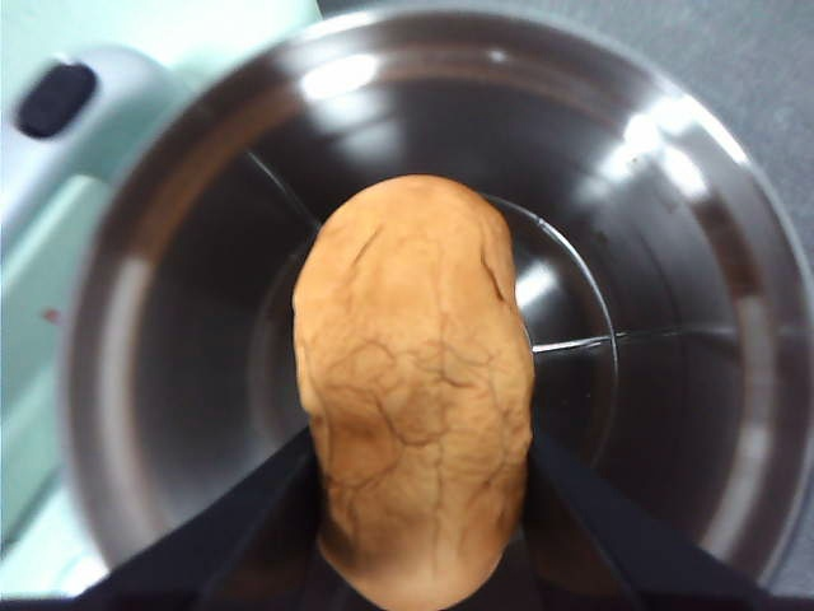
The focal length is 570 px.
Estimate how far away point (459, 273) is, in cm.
10.0
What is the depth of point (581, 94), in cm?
14.1
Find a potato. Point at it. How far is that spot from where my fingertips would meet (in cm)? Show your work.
Where the fingertips would meet: at (421, 441), depth ≈ 12.3 cm
Potato: at (413, 396), depth ≈ 9.3 cm
Ahead = object depth - fingertip depth = 9.3 - 12.3 = -3.0 cm
Right of the fingertips ≈ -0.1 cm
Down from the fingertips ≈ -1.4 cm
Distance = √(ahead² + right² + down²) = √((-3.0)² + (-0.1)² + (-1.4)²) = 3.3 cm
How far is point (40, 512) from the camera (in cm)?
19.4
